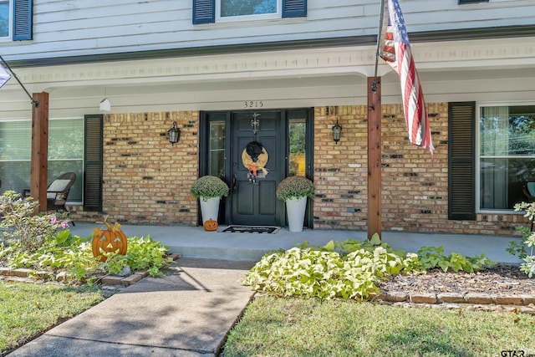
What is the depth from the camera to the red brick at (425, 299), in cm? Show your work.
Opposite edges: (410, 298), (436, 298)
True size across the line of sight ~ 22.8 cm
Size in the image = 436 - 410 = 26 px
Focal length ~ 360 px
Distance = focal length * true size / size in the image = 360 * 22.8 / 26 = 315.7 cm
